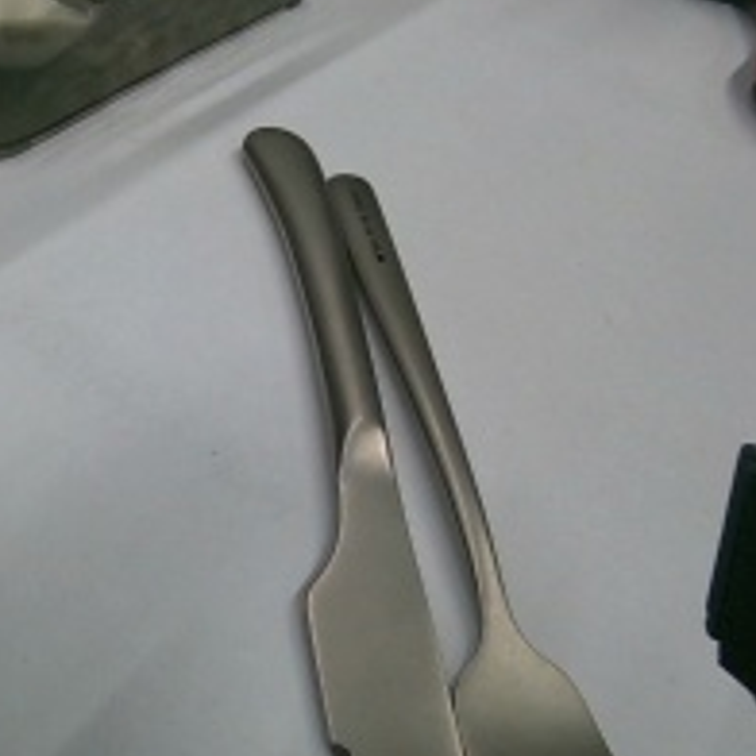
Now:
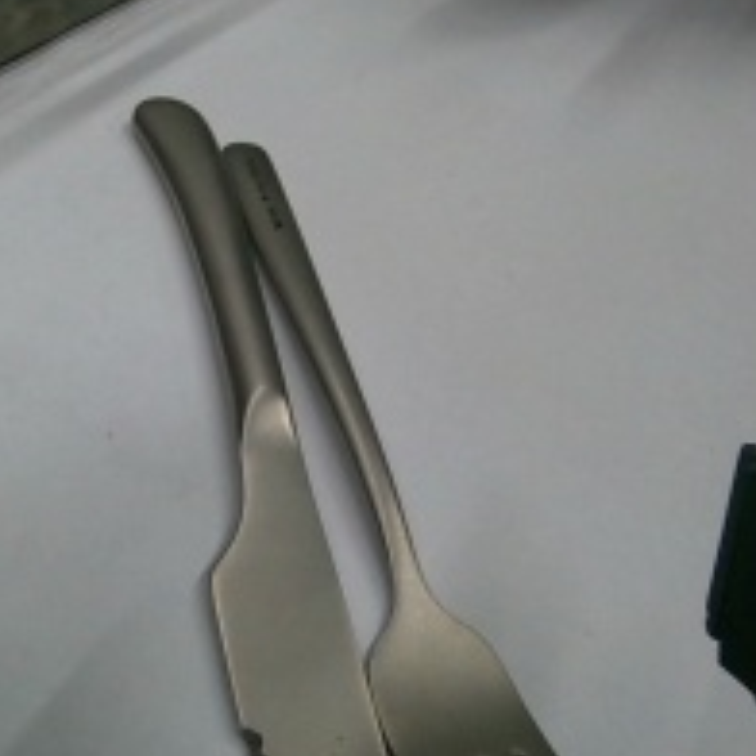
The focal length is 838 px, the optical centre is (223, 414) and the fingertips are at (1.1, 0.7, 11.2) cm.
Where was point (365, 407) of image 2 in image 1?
[460, 441]
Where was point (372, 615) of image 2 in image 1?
[459, 644]
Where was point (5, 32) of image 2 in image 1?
[126, 58]
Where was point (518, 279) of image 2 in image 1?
[616, 321]
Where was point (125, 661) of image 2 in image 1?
[223, 669]
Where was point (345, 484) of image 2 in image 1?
[437, 514]
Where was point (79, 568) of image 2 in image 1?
[181, 578]
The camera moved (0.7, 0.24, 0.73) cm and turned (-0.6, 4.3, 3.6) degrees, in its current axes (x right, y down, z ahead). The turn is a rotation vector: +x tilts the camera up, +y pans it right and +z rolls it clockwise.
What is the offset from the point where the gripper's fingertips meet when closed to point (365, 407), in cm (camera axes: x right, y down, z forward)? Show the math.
In image 1: (460, 441)
Lens distortion: small
With the camera's turn undone = (460, 441) rotated by (0.6, -4.3, -3.6) degrees = (394, 419)
Parallax in x = 394 - 365 = 29 px
Pixels from centre = 394 - 223 = 171 px
Depth = (focal length · move right - pixels from centre · move ahead) / parallax = (838 · 0.7 - 171 · 0.73) / 29 = (586.6 - 124.83) / 29 = 461.77 / 29 = 15.9 cm
Right of the camera = (x - centre x) · depth / focal length = (365 - 223) · 15.9 / 838 = 2.7 cm
Down from the camera = (y - centre y) · depth / focal length = (407 - 414) · 15.9 / 838 = -0.1 cm
From the fingertips = (right, down, depth) - fingertips = (2.7, -0.1, 15.9) - (1.1, 0.7, 11.2) = (1.6, -0.8, 4.7) cm
If I closed now, would that point be between the fingertips? no
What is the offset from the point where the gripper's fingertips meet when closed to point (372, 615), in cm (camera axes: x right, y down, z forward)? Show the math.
In image 1: (459, 644)
Lens distortion: small
With the camera's turn undone = (459, 644) rotated by (0.6, -4.3, -3.6) degrees = (405, 617)
Parallax in x = 405 - 372 = 33 px
Pixels from centre = 405 - 223 = 182 px
Depth = (focal length · move right - pixels from centre · move ahead) / parallax = (838 · 0.7 - 182 · 0.73) / 33 = (586.6 - 132.86) / 33 = 453.74 / 33 = 13.7 cm
Right of the camera = (x - centre x) · depth / focal length = (372 - 223) · 13.7 / 838 = 2.4 cm
Down from the camera = (y - centre y) · depth / focal length = (615 - 414) · 13.7 / 838 = 3.3 cm
From the fingertips = (right, down, depth) - fingertips = (2.4, 3.3, 13.7) - (1.1, 0.7, 11.2) = (1.3, 2.6, 2.5) cm
If I closed now, would that point be between the fingertips? no
